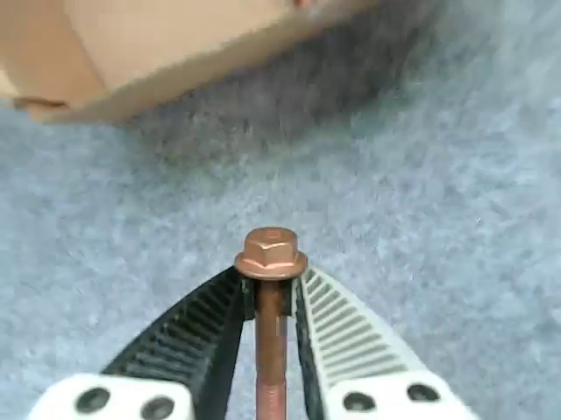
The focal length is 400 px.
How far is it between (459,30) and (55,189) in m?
0.20

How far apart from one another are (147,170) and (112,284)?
0.06 meters

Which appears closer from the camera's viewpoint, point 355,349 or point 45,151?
point 355,349

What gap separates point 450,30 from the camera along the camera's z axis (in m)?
0.18

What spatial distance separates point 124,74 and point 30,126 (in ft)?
0.18

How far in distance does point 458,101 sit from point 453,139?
0.02 meters

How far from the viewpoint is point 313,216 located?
19.5 cm

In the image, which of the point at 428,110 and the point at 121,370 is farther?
the point at 428,110

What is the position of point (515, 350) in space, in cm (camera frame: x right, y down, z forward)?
(12.6, 7.6, 20.8)

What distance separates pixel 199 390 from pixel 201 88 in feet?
0.46

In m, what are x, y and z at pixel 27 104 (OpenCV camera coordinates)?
(-0.081, -0.033, 0.131)

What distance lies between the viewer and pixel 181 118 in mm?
185

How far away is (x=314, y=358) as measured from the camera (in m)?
0.09

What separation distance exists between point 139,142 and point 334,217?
100 millimetres

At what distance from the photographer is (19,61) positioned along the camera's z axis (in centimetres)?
13.6

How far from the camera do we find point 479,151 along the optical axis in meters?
0.19

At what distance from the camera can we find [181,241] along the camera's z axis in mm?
196

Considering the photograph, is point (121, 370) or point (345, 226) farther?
point (345, 226)

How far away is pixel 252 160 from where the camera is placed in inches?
7.42

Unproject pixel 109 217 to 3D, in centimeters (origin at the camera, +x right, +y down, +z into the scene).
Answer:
(-8.1, 0.6, 19.5)

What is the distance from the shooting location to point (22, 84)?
0.13 metres
